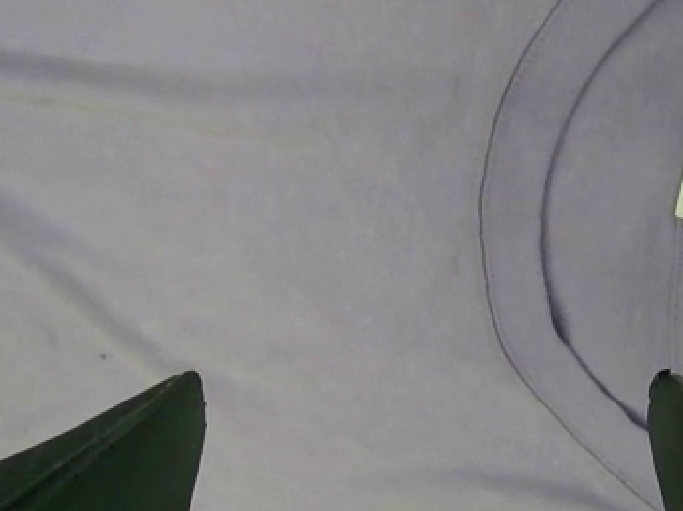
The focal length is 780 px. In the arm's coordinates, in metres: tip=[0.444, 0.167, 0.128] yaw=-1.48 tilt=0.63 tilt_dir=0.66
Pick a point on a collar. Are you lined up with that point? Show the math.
Collar: pixel (612, 200)
Where the gripper would land if lowered vertically: (559, 230)
Gap right in the image ≈ 0.016 m
Gap up in the image ≈ 0.012 m
Image right, in the arm's axes = (cos(yaw), sin(yaw)) = (cos(-1.48), sin(-1.48)) = (0.091, -0.996)
Image up, in the arm's axes = (-sin(yaw), cos(yaw)) = (0.996, 0.091)
Move = gap right * image right + gap up * image up = 0.016 * (0.091, -0.996) + 0.012 * (0.996, 0.091) = (0.013, -0.015) m
Target = tip + move = (0.444, 0.167) + (0.013, -0.015) = (0.457, 0.152) m
Distance to move = sqrt(0.013^2 + (-0.015)^2) = 0.01985 m
Lined up (within 0.02 m)? 0.01985 < 0.02, so yes
